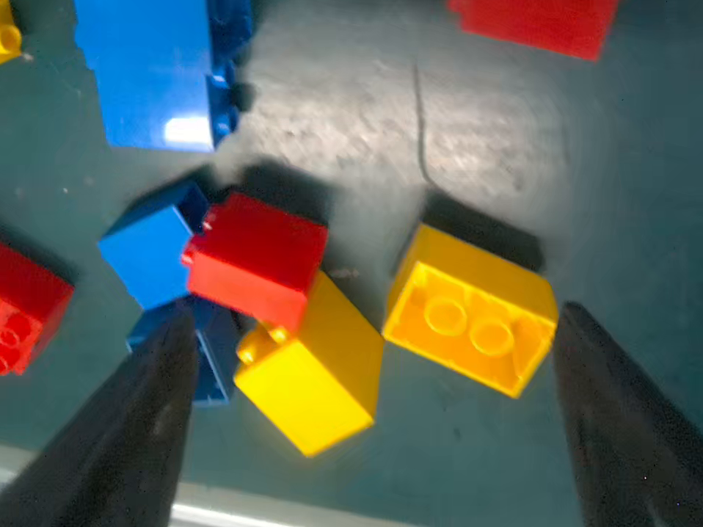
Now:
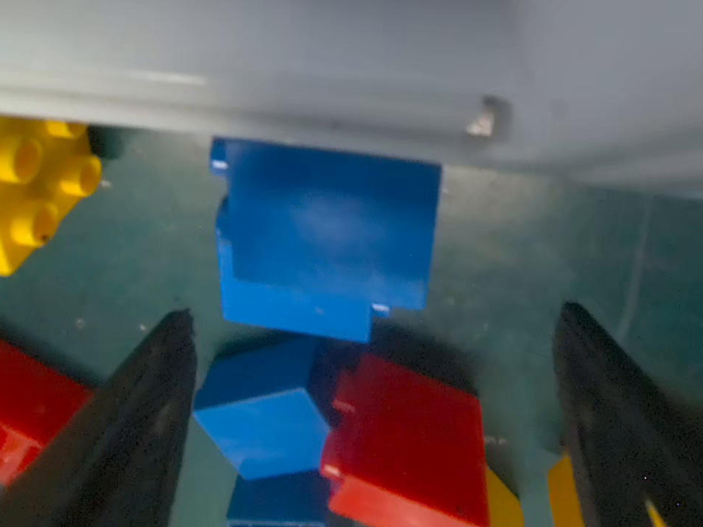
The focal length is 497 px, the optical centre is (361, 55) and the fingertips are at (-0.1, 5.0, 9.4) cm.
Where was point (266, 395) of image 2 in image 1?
[150, 217]
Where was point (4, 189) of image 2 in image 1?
out of view
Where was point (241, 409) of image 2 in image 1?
[133, 233]
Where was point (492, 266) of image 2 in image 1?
[318, 101]
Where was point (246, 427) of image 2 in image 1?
[138, 252]
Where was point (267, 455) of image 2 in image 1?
[157, 280]
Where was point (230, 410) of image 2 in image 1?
[125, 236]
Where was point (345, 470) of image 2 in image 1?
[195, 249]
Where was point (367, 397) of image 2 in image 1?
[226, 213]
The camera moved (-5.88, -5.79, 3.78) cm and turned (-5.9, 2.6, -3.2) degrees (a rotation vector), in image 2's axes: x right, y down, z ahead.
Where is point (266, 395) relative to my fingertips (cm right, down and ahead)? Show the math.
In image 1: (150, 217)
Lens distortion: small
Without the rotation = (150, 217) rotated by (5.9, -2.6, 3.2) degrees = (122, 152)
Shift in y = 152 - 395 = -243 px
Pixels from centre = 152 - 55 = 97 px
Depth = (focal length * move down - pixels from centre * move ahead) / shift = (497 * (-5.79) - 97 * 3.78) / (-243) = (-2877.63 - 366.66) / (-243) = -3244.29 / (-243) = 13.4 cm
Right of the camera: about -2.6 cm
Down from the camera: about 8.6 cm
Offset = (right, down, depth) - fingertips = (-2.6, 8.6, 13.4) - (-0.1, 5.0, 9.4) = (-2.5, 3.6, 4.0) cm
Between the fingers? no
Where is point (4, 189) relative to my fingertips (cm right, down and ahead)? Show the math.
In image 1: out of view, so can't triangulate
Depth: about 10.4 cm
Right of the camera: about -7.5 cm
Down from the camera: about 2.6 cm
Offset = (right, down, depth) - fingertips = (-7.5, 2.6, 10.4) - (-0.1, 5.0, 9.4) = (-7.4, -2.4, 1.0) cm
Between the fingers? no
